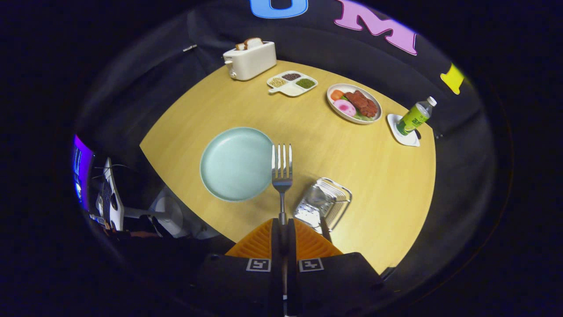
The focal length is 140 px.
**depth of the cream toaster at 250,59
(in mm) A rough figure will do. Reply in plain English.**
The camera is 398 millimeters from the cream toaster at 250,59.

**Would the white divided dish at 291,82 be more than 900 millimeters from the camera in this shot?**
No.

**the depth at the round pale green plate at 235,164 (mm)? A rough figure will do. Reply in plain English.**
363 millimeters.

**Tell me the distance from the viewpoint to the point at 396,158. (in mm) A rough figure will do. Reply in plain English.**
Its depth is about 347 millimeters.

**distance from camera to the point at 374,219 (mm)? A rough figure will do. Reply in plain English.**
Roughly 294 millimeters.

**depth from camera for the point at 242,178
(in mm) A rough figure will do. Reply in plain English.**
Roughly 349 millimeters.

**Quick one: depth of the point at 277,141 (mm)? A rough figure will do. Reply in plain English.**
Roughly 386 millimeters from the viewpoint.

